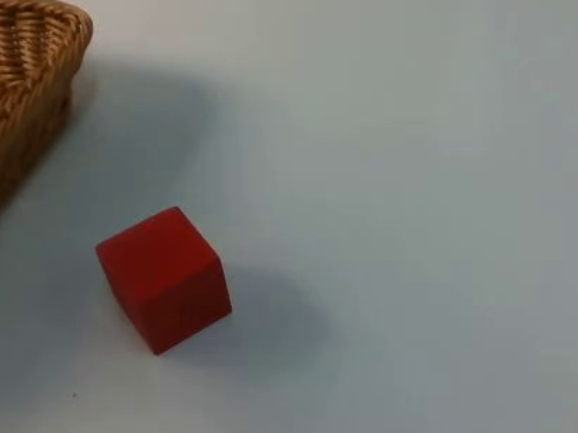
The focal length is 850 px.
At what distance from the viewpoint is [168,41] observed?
2.175ft

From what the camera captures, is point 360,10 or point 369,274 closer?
point 369,274

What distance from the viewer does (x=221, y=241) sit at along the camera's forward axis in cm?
52.2

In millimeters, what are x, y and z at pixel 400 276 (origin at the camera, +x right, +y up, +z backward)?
(64, -35, -492)

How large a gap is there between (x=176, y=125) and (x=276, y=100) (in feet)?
0.237

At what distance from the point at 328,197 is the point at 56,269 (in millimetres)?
170

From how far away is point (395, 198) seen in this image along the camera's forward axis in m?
0.534

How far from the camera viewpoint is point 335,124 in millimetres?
585

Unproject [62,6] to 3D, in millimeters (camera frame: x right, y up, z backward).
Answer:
(-151, 141, -587)

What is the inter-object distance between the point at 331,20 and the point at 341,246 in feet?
0.752

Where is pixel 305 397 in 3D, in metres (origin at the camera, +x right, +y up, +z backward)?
(0.009, -0.094, -0.444)

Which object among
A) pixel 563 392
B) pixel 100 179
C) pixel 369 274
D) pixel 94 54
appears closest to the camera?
pixel 563 392

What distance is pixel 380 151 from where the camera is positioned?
0.564m

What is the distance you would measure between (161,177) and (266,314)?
134 millimetres

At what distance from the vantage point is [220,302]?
1.540 ft

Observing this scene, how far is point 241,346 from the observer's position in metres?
0.469

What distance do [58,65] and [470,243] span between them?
0.923ft

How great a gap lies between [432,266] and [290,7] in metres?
0.280

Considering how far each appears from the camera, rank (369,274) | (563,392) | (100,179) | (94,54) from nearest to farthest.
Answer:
(563,392), (369,274), (100,179), (94,54)

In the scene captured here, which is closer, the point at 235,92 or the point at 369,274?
the point at 369,274

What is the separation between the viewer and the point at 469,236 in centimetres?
50.8

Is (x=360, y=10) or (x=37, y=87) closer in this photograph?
(x=37, y=87)

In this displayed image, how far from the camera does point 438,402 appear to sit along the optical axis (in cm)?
43.6
